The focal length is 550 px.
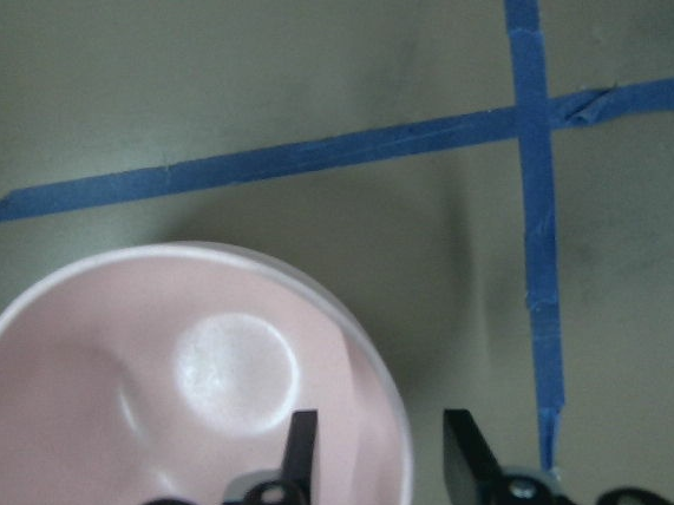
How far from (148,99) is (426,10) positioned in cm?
9.1

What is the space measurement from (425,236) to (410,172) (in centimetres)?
2.2

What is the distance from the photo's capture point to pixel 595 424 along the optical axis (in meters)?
0.20

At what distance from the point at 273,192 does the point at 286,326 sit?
4.6 centimetres

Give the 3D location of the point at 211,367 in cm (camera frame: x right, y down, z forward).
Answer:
(-4.4, 4.1, 19.5)

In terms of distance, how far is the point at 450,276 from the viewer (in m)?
0.18

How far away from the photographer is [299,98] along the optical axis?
0.563ft

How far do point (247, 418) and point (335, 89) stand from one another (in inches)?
4.69

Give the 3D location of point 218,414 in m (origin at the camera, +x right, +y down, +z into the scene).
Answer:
(-0.043, 0.059, 0.200)

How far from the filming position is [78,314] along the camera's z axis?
6.37 inches

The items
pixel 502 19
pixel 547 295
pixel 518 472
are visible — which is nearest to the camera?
pixel 518 472

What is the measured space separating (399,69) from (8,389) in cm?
14.6

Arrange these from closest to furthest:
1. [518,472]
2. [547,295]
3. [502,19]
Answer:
1. [518,472]
2. [502,19]
3. [547,295]

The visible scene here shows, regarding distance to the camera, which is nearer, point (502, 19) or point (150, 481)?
point (502, 19)

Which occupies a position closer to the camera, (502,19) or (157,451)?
(502,19)

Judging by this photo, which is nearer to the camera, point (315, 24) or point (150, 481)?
point (315, 24)

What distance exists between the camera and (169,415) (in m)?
0.20

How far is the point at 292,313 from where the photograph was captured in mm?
187

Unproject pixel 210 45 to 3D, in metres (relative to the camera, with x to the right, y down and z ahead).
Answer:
(-0.039, -0.064, 0.169)

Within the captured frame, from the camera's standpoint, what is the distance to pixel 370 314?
18.8cm

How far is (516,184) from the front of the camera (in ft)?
0.57

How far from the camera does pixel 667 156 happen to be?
0.17 meters

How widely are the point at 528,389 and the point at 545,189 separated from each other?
0.232 feet
